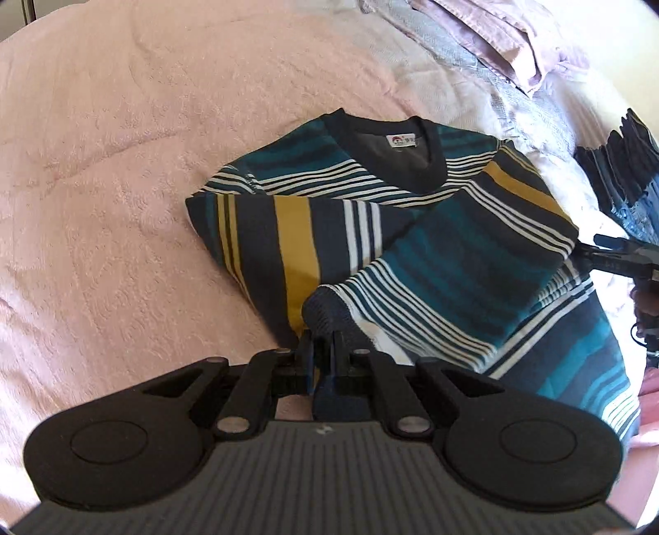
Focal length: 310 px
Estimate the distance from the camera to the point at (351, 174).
10.2 inches
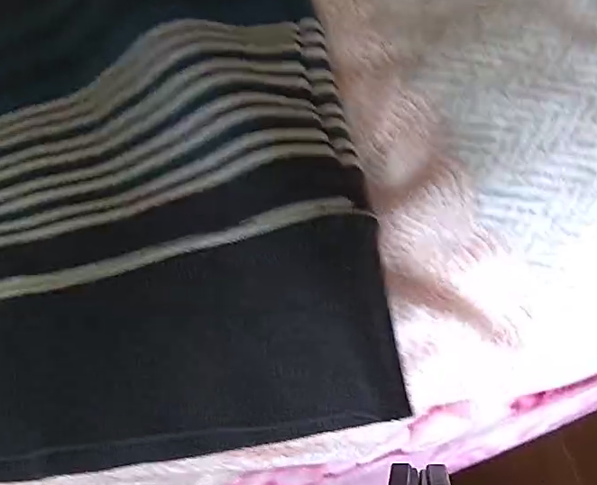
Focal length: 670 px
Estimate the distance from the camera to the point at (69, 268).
9.9 inches
